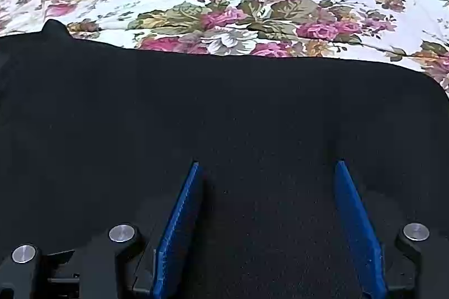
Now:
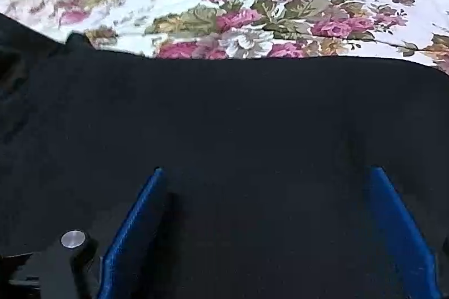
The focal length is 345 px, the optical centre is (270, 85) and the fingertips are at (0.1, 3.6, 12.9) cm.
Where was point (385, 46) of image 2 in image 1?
[372, 50]
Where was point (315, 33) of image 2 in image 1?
[301, 34]
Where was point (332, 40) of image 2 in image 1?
[317, 42]
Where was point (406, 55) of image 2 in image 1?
[394, 59]
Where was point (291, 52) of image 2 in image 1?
[274, 52]
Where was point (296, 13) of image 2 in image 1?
[282, 14]
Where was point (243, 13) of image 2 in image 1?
[228, 12]
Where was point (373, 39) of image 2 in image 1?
[360, 43]
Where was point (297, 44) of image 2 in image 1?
[281, 44]
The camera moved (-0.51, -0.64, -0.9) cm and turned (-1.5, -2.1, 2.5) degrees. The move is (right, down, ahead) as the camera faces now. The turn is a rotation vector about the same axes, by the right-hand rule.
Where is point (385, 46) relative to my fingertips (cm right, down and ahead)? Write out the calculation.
Match in image 1: (372, 50)
Lens distortion: small
Corrected for the turn = (372, 50) rotated by (1.5, 2.1, -2.5) degrees = (384, 36)
Parallax in y = 36 − 46 = -10 px
Pixels from centre = 36 − 85 = -49 px
Depth = (focal length × move down − pixels from centre × move ahead) / parallax = (345 × (-0.64) − (-49) × (-0.9)) / (-10) = (-220.8 − 44.1) / (-10) = -264.9 / (-10) = 26.5 cm
Right of the camera ≈ 9.3 cm
Down from the camera ≈ -3.1 cm
From the fingertips = (right, down, depth) − fingertips = (9.3, -3.1, 26.5) − (0.1, 3.6, 12.9) = (9.2, -6.7, 13.6) cm
Between the fingers? no
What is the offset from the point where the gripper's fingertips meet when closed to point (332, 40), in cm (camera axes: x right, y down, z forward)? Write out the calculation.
Match in image 1: (317, 42)
Lens distortion: small
Corrected for the turn = (317, 42) rotated by (1.5, 2.1, -2.5) degrees = (328, 30)
Parallax in y = 30 − 40 = -10 px
Pixels from centre = 30 − 85 = -55 px
Depth = (focal length × move down − pixels from centre × move ahead) / parallax = (345 × (-0.64) − (-55) × (-0.9)) / (-10) = (-220.8 − 49.5) / (-10) = -270.3 / (-10) = 27.0 cm
Right of the camera = (x − centre x) × depth / focal length = (332 − 270) × 27.0 / 345 = 4.9 cm
Down from the camera = (y − centre y) × depth / focal length = (40 − 85) × 27.0 / 345 = -3.5 cm
From the fingertips = (right, down, depth) − fingertips = (4.9, -3.5, 27.0) − (0.1, 3.6, 12.9) = (4.8, -7.1, 14.1) cm
Between the fingers? no
